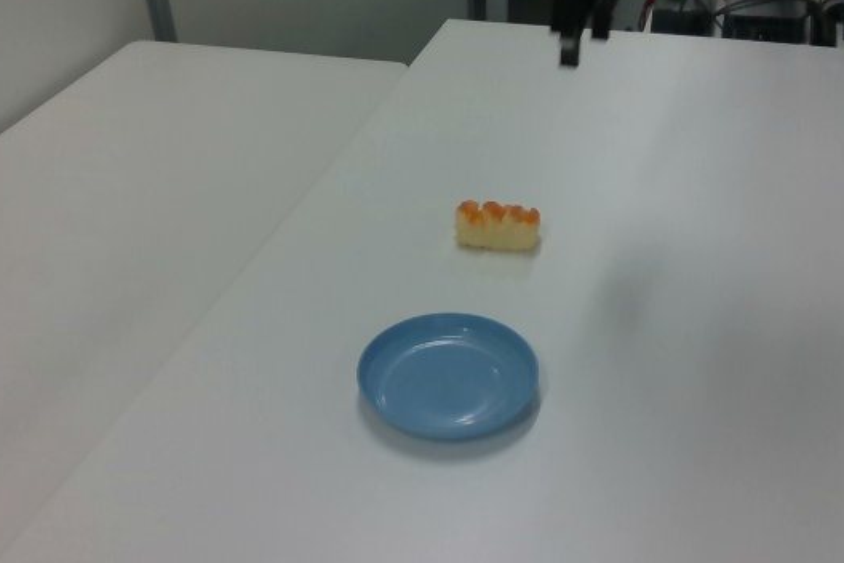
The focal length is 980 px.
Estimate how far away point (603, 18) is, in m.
1.136
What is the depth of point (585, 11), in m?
1.051
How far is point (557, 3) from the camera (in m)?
1.034
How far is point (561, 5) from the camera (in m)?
1.031
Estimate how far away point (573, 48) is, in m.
1.068
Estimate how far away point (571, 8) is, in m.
1.027
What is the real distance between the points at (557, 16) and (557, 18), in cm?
0.2
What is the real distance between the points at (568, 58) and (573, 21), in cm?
5.3
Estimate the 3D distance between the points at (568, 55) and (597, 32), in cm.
10.0
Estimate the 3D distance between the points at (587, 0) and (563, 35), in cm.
4.6
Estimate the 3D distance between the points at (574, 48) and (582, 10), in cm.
4.2
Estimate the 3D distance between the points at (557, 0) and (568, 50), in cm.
6.1
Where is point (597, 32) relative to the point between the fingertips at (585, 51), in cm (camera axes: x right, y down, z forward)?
1.9, -2.9, 2.8
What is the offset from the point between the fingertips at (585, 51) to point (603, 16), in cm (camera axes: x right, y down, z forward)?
2.3, -4.4, 1.3
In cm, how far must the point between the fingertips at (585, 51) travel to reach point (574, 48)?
5.5
